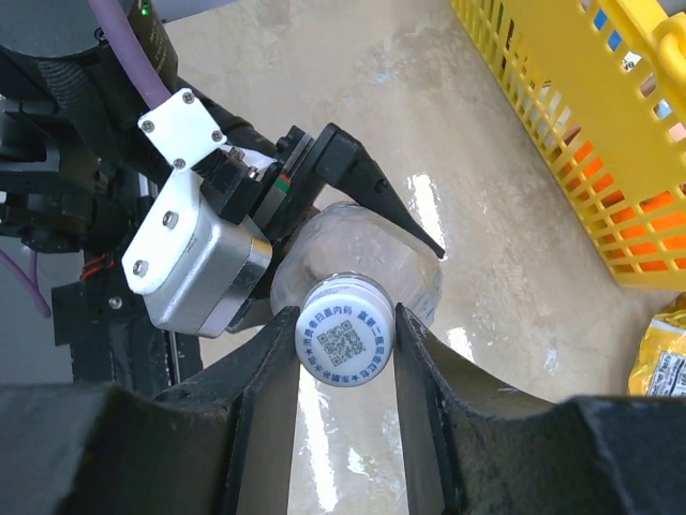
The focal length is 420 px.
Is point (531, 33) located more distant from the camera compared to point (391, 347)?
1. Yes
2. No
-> 1.
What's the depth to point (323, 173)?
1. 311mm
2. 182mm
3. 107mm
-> 2.
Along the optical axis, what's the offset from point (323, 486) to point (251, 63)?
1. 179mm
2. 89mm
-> 2.
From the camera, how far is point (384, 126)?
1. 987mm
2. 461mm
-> 2.
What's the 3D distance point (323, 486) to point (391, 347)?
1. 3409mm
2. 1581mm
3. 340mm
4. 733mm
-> 3.
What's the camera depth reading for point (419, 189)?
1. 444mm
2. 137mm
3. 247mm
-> 1.
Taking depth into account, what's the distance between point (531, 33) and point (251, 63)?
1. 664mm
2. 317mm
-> 2.
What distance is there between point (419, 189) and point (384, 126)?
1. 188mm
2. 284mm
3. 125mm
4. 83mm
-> 4.
